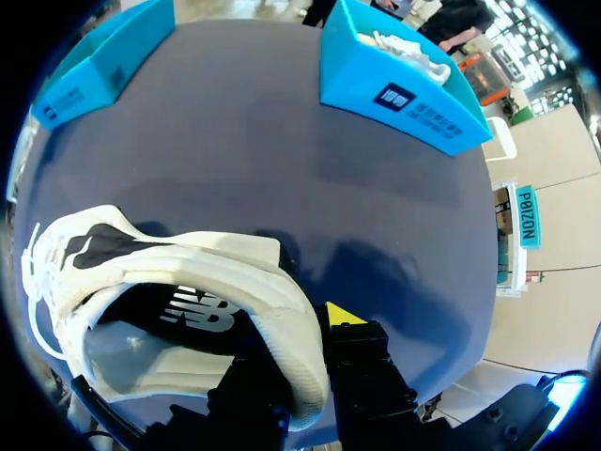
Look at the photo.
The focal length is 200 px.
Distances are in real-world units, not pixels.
The distance from point <341, 225> to point <338, 266> is 5.6 centimeters.
Point <441, 275> is at a depth of 33.2 centimeters.
Along the camera's viewing axis, point <456, 369> is 34.9 centimeters out.
The distance separating point <441, 275> and point <309, 152> is roughly 33.9 centimeters.
